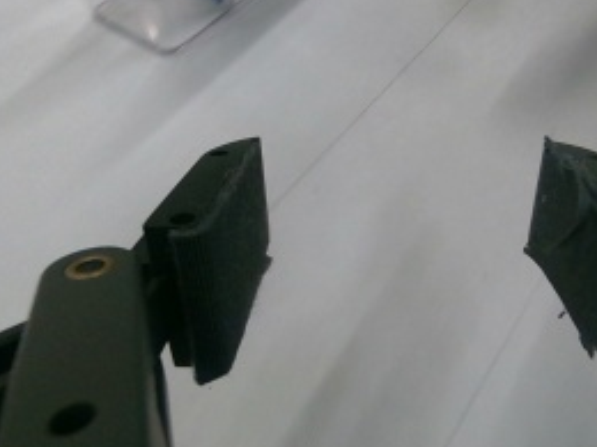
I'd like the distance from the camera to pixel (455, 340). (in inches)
5.9

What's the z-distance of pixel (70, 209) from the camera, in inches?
7.7

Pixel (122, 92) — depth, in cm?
22.6

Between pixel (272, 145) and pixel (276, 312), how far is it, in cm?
7.0

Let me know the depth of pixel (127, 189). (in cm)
19.8

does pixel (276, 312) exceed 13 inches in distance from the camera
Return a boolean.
False

